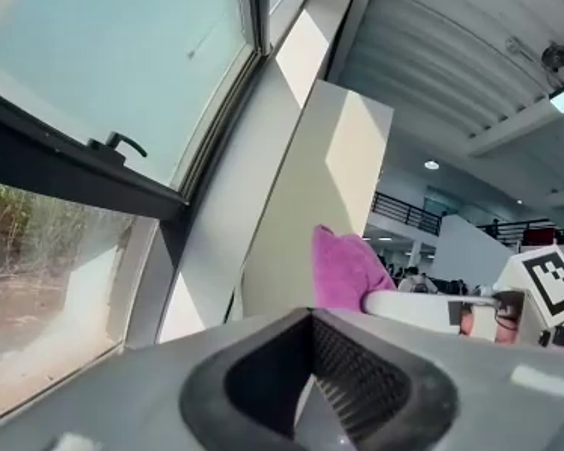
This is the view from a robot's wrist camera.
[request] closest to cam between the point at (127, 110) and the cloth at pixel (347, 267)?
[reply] The cloth at pixel (347, 267)
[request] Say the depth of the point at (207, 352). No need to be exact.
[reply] 0.07 m
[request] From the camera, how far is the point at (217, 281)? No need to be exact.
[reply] 0.88 m
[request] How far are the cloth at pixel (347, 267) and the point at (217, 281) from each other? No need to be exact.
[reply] 0.78 m
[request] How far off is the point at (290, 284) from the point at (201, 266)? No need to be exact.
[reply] 0.34 m
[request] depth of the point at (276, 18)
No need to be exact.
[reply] 0.85 m
